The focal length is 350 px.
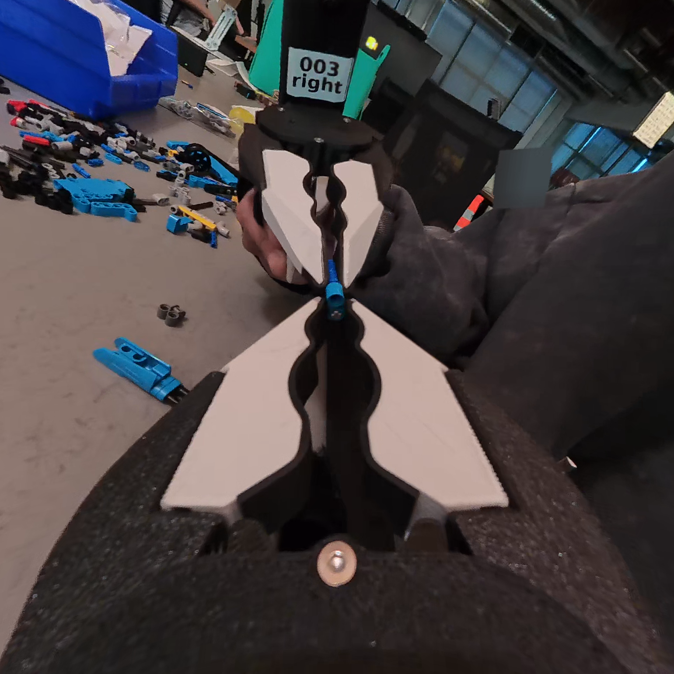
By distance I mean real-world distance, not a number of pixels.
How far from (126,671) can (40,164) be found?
37.8cm

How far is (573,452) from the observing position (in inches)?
9.53

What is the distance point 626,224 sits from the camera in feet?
0.833

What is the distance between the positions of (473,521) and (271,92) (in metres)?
1.482

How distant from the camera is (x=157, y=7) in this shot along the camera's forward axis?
217.7 cm

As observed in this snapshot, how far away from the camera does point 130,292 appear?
24.7 centimetres

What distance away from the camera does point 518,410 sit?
269 mm

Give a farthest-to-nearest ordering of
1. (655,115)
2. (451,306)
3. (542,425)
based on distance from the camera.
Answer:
(655,115) → (451,306) → (542,425)

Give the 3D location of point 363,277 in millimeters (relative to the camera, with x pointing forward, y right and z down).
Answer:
(326, 26, -55)

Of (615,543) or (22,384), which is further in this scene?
(615,543)

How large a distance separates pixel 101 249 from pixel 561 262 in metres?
0.363

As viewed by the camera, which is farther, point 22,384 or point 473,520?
point 22,384

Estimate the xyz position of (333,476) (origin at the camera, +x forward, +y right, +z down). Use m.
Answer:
(0.203, -0.001, 0.080)

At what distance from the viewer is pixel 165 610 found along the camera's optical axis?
0.155 feet

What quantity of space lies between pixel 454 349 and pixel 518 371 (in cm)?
9.0

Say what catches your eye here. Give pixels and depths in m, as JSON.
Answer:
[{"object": "blue bin", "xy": [35, 29], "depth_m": 0.357}, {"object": "grey table", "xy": [35, 278], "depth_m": 0.218}]

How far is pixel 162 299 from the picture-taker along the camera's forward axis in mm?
256

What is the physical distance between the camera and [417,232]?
1.002 ft
